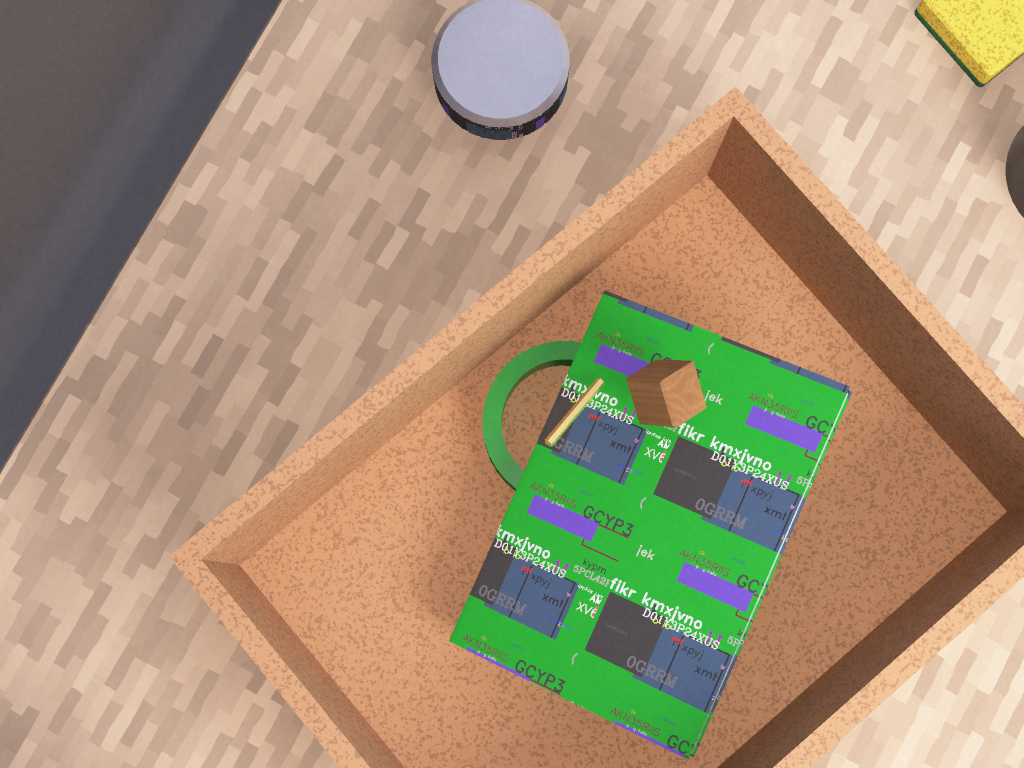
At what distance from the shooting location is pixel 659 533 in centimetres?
86.4

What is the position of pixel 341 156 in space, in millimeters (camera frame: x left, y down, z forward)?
(107, -143, 967)

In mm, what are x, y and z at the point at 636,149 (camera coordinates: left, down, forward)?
(-79, -148, 967)

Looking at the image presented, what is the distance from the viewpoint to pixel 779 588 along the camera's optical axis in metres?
0.925

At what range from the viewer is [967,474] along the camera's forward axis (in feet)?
3.066

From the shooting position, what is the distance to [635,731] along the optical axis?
2.781 ft

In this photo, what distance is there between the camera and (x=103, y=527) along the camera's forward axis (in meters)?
0.933

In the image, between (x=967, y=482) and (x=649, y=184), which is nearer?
(x=649, y=184)

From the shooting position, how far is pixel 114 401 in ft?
3.098

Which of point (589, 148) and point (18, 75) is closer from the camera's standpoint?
point (18, 75)

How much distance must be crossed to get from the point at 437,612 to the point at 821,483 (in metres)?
0.246

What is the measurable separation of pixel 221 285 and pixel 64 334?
0.144 m

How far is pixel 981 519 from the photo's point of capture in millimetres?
931

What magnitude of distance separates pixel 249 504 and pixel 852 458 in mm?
368

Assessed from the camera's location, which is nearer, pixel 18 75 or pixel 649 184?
pixel 18 75

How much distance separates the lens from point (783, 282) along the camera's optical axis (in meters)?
0.952

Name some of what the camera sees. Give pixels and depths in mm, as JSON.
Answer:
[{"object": "can", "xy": [500, 67], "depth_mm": 939}]

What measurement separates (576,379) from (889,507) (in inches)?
8.28
